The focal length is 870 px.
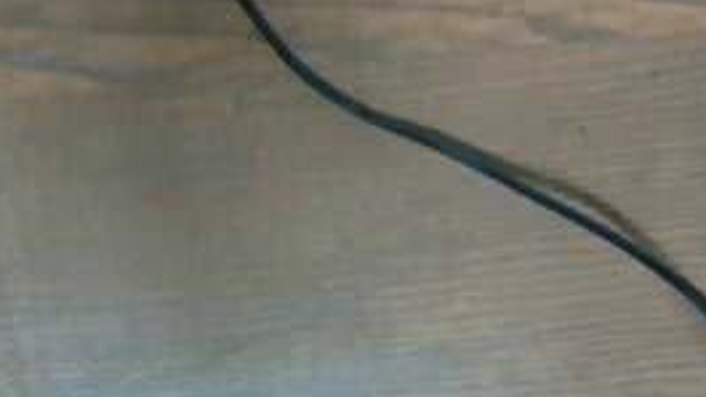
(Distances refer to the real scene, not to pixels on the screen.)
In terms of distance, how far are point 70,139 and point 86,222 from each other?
0.104 ft

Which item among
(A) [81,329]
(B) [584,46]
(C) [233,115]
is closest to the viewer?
(A) [81,329]

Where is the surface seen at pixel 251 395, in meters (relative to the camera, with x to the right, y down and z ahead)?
(-0.037, 0.070, 0.312)

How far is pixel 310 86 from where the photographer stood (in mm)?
332

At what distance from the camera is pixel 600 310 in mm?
338

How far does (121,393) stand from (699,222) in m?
0.229

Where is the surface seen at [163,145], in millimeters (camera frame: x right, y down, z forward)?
(-71, -20, 319)

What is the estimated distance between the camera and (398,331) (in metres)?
0.324

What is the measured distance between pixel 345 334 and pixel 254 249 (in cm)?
4.5

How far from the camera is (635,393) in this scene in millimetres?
336

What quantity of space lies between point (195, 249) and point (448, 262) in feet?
0.311

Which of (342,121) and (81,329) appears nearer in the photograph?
(81,329)

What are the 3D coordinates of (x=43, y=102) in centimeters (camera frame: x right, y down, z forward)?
(-11.6, -3.6, 31.4)

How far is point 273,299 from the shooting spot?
0.318 metres

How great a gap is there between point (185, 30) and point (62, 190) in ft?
0.251

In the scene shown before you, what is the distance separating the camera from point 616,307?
34.0cm

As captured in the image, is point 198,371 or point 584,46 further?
point 584,46

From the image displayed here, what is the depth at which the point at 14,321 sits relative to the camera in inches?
11.84

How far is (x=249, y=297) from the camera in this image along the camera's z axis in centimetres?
31.6

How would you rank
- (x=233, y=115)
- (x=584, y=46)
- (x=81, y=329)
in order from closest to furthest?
1. (x=81, y=329)
2. (x=233, y=115)
3. (x=584, y=46)

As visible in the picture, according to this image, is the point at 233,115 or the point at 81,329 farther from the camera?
the point at 233,115

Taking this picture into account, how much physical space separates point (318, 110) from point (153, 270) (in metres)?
0.086

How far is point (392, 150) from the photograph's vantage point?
1.095 feet
